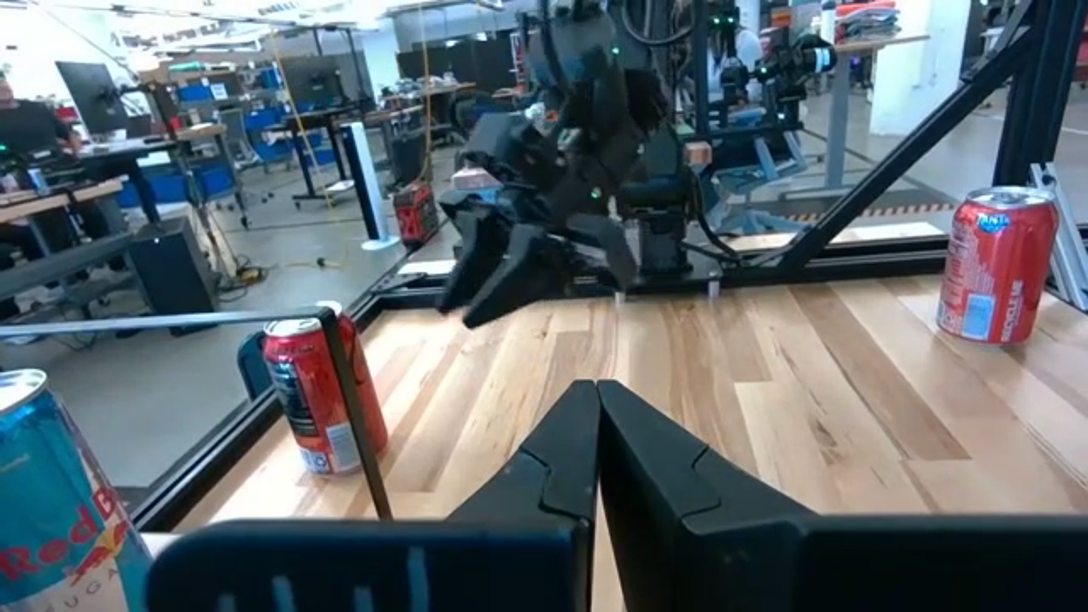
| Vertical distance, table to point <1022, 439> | 0.0 cm |
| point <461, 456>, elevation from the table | 0.0 cm |
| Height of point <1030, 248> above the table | 8.9 cm |
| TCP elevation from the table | 20.3 cm |
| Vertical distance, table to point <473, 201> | 17.6 cm |
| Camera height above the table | 26.6 cm |
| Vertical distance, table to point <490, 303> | 12.2 cm |
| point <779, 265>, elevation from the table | 2.0 cm |
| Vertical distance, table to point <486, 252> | 14.2 cm |
